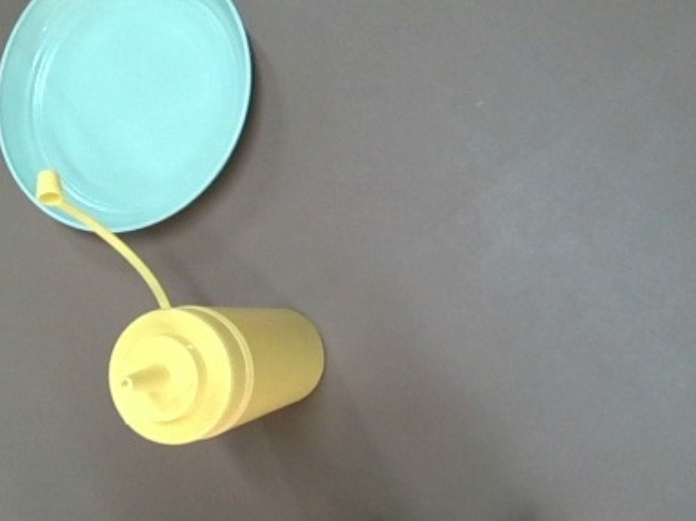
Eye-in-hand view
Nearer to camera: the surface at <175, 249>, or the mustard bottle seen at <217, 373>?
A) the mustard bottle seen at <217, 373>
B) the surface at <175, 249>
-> A) the mustard bottle seen at <217, 373>
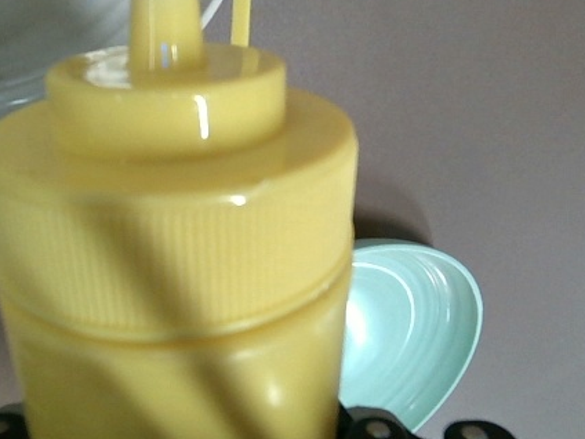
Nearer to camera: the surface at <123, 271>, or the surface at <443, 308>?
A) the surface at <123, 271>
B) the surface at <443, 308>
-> A) the surface at <123, 271>
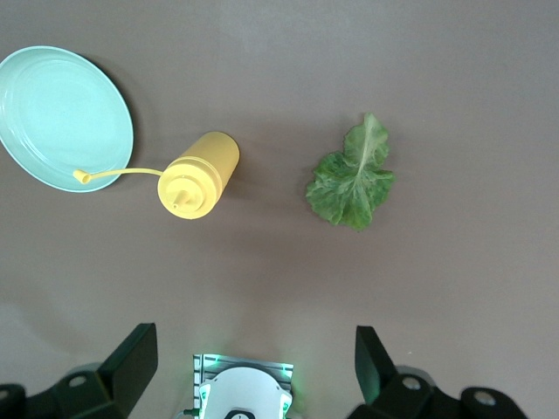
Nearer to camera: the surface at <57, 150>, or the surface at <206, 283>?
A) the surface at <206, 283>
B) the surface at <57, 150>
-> B) the surface at <57, 150>
